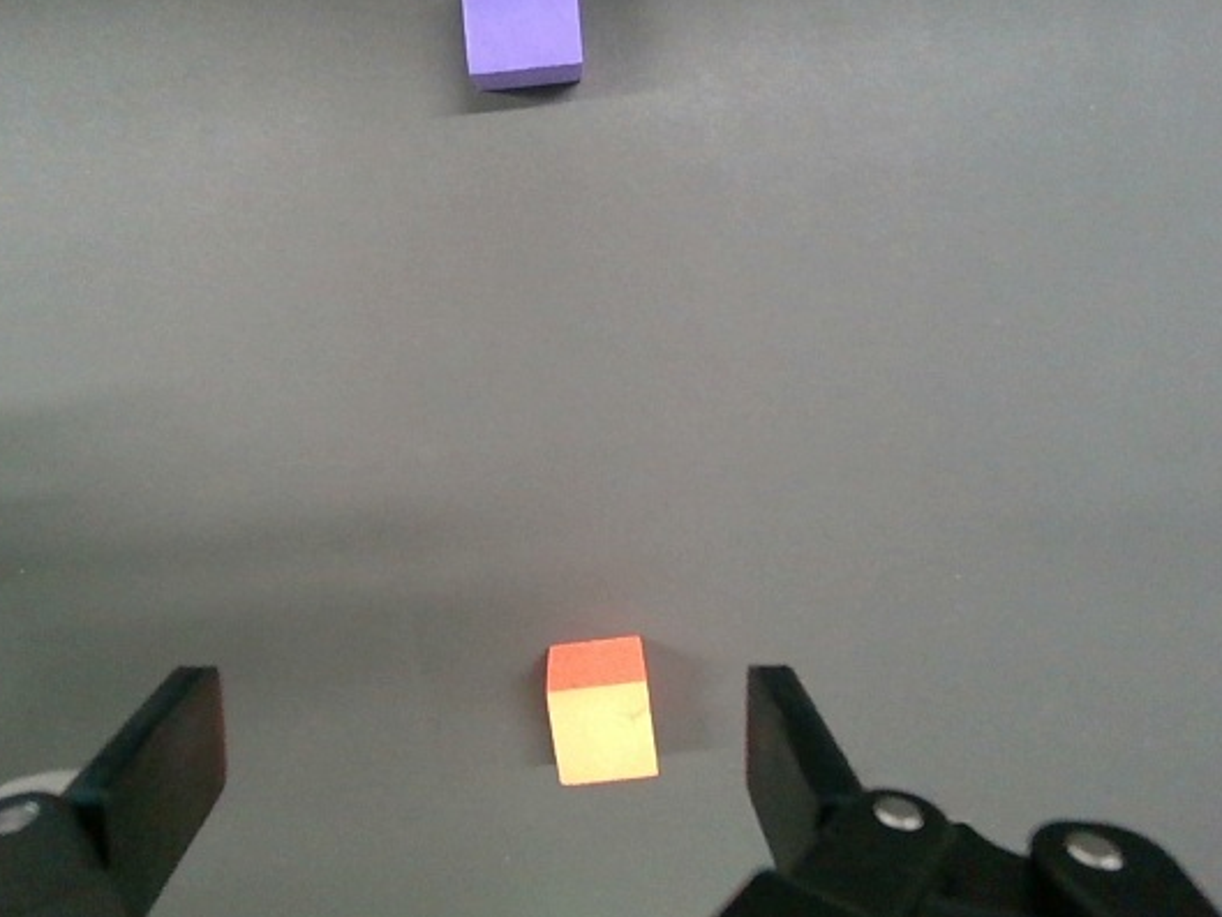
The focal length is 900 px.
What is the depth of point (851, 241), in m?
0.537
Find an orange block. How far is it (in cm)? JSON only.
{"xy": [599, 707], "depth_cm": 53.4}
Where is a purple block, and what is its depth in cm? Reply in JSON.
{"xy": [523, 10], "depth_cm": 46.6}
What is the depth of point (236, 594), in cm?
59.9
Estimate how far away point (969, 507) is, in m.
0.561
